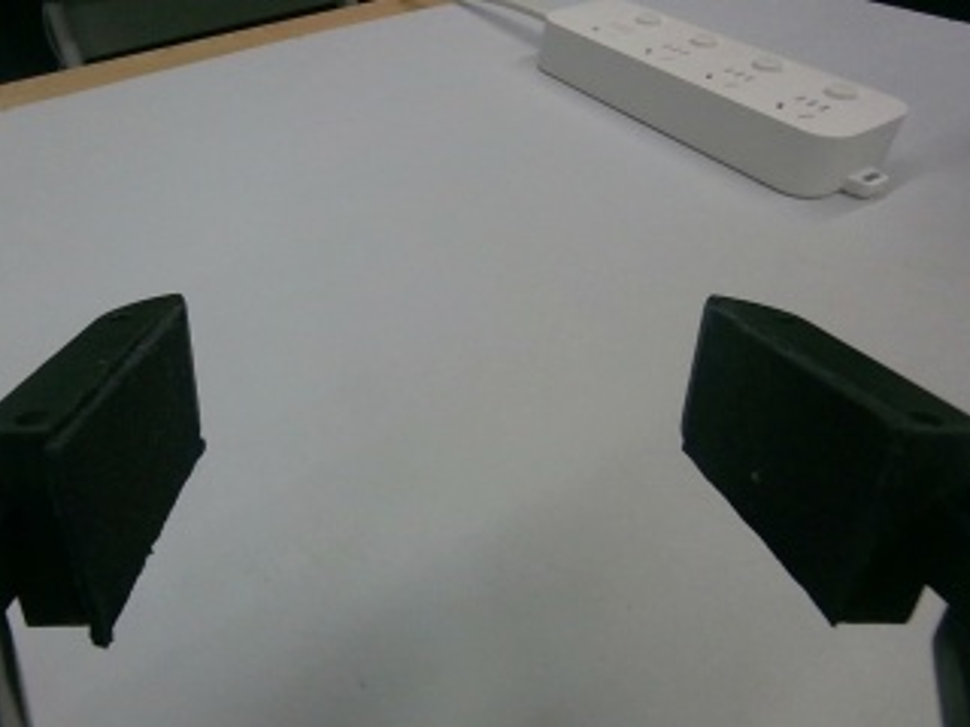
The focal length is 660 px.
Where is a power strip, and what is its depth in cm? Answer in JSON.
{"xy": [729, 92], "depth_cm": 32.7}
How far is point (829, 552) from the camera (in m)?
0.08
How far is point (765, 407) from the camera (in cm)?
8.8
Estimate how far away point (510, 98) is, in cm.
40.4
